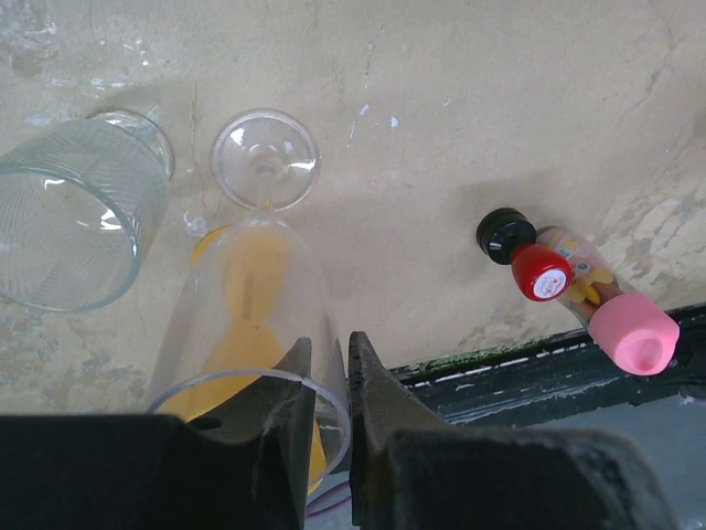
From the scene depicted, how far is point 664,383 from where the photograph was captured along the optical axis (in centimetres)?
49.4

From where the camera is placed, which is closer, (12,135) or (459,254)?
(12,135)

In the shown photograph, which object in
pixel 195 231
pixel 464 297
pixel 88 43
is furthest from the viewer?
pixel 464 297

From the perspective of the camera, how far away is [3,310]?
1.008ft

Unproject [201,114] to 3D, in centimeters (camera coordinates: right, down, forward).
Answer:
(-9.6, -9.4, 26.0)

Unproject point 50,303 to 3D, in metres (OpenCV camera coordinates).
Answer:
(-0.136, 0.015, 0.187)

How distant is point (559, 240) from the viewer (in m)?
0.33

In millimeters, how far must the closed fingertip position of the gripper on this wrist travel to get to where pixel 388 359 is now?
265

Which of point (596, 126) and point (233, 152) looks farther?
point (596, 126)

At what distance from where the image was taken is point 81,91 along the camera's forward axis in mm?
242

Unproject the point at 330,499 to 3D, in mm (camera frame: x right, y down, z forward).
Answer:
(-33, 273, 505)

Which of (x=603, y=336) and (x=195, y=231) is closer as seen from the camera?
(x=603, y=336)

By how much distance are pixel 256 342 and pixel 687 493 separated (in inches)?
29.17

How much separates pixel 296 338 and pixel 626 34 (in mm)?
302

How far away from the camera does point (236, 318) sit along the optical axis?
0.12 meters

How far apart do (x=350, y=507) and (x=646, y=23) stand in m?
0.55

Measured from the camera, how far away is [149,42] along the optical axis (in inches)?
9.25

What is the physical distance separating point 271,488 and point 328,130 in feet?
0.81

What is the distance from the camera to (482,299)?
38.2 centimetres

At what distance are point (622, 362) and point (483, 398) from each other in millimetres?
211

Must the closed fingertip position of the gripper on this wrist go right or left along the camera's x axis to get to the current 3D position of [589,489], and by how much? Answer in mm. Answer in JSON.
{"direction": "right", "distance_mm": 24}

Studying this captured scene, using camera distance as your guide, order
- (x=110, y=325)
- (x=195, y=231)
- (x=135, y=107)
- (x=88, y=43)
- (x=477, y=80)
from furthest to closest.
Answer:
(x=110, y=325), (x=195, y=231), (x=477, y=80), (x=135, y=107), (x=88, y=43)

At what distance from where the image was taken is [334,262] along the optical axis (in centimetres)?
33.4

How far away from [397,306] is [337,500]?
0.946ft

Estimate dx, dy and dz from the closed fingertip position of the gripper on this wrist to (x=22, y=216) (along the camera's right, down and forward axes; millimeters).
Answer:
(-130, -46, 26)

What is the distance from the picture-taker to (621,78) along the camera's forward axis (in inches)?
11.53

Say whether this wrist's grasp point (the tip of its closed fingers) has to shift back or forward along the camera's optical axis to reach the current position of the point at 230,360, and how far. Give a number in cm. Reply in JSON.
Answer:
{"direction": "back", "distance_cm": 4.3}
